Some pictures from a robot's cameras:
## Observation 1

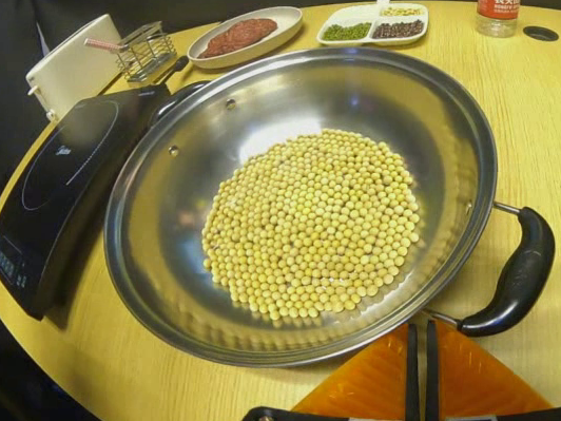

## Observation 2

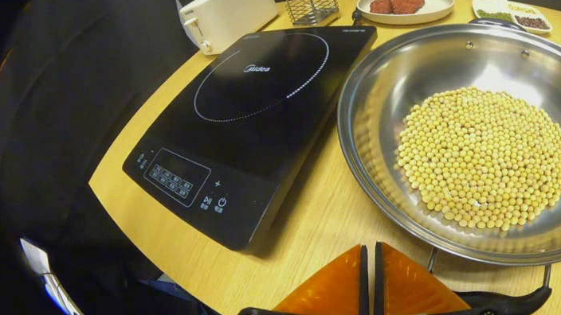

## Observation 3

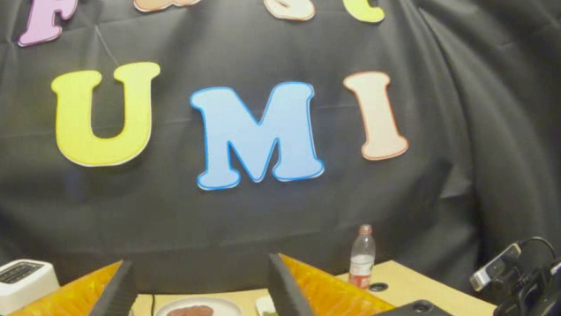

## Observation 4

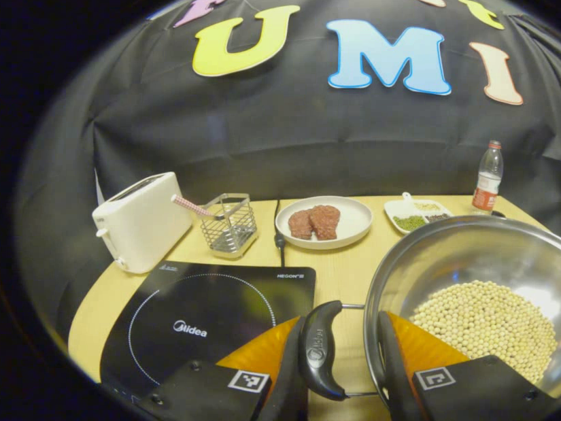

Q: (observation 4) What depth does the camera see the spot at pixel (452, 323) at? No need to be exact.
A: About 13 centimeters.
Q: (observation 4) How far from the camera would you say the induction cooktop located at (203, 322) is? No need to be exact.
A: About 22 centimeters.
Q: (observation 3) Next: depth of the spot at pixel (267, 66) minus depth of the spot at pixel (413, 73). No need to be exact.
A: About -14 centimeters.
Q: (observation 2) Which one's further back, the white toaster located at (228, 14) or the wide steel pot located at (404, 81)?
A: The white toaster.
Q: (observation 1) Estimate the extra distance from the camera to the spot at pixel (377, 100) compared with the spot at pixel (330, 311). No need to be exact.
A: About 5 centimeters.
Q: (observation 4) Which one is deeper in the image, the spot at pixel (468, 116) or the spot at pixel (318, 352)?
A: The spot at pixel (468, 116).
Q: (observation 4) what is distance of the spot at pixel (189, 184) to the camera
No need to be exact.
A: About 69 centimeters.
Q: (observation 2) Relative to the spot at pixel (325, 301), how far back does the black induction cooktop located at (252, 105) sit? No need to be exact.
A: About 20 centimeters.
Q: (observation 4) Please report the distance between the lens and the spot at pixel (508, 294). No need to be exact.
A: About 12 centimeters.
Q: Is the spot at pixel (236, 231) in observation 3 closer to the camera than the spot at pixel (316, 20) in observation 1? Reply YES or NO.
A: NO.
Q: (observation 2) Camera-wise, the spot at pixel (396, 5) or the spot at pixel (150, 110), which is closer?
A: The spot at pixel (396, 5).
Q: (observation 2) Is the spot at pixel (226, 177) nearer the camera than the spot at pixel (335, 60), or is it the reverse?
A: The spot at pixel (226, 177).
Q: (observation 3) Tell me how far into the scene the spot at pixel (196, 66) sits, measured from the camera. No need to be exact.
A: About 78 centimeters.
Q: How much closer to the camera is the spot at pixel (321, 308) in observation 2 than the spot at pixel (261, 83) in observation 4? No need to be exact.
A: 42 centimeters.
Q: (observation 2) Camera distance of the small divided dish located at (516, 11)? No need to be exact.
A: About 27 centimeters.
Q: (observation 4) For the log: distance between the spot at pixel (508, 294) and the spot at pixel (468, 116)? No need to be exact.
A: About 61 centimeters.
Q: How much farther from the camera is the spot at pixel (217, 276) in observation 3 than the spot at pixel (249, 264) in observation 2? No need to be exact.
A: 51 centimeters.
